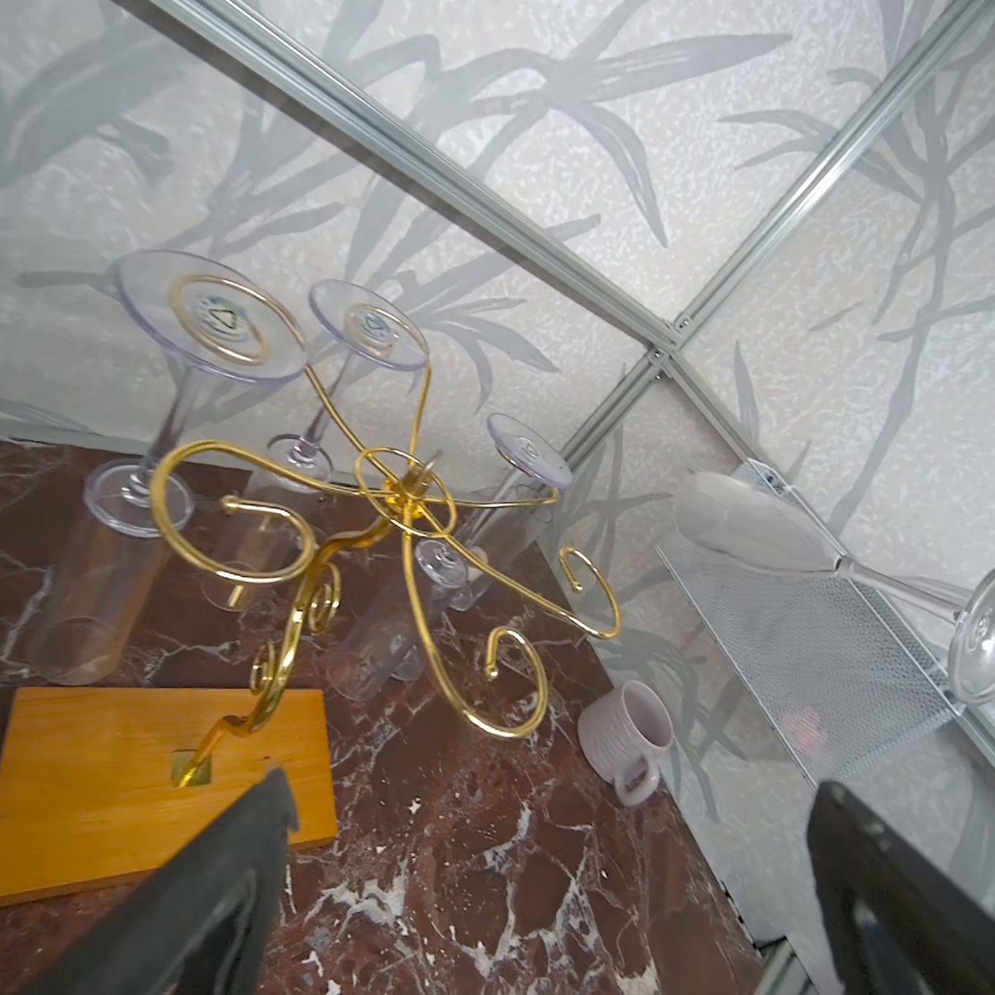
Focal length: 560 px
Estimate the pale mug's real width, not how big it looks in the image.
Answer: 12.0 centimetres
From where this photo was taken, how far away is the pale mug?
Answer: 69.3 centimetres
